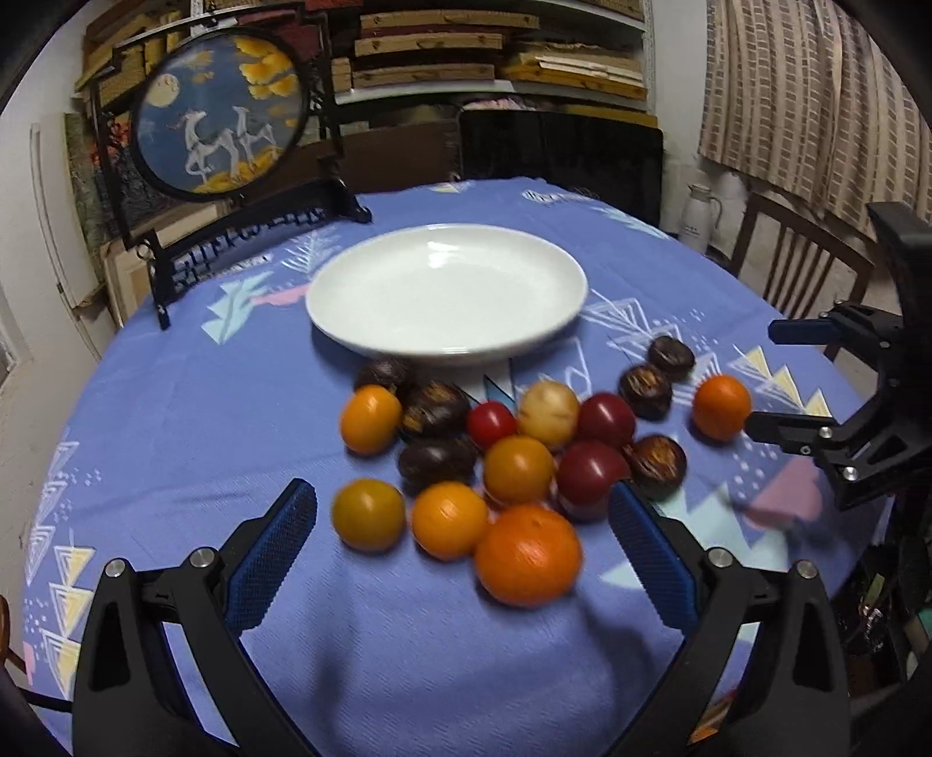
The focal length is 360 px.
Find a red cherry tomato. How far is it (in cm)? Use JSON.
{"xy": [490, 421], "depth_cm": 19.7}
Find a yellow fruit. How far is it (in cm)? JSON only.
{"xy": [367, 513], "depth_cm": 14.9}
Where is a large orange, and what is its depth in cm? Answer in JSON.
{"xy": [529, 555], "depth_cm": 12.2}
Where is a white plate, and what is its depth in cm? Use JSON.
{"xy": [444, 293], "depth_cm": 33.8}
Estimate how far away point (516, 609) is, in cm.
13.8
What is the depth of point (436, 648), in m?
0.125
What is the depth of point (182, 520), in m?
0.166
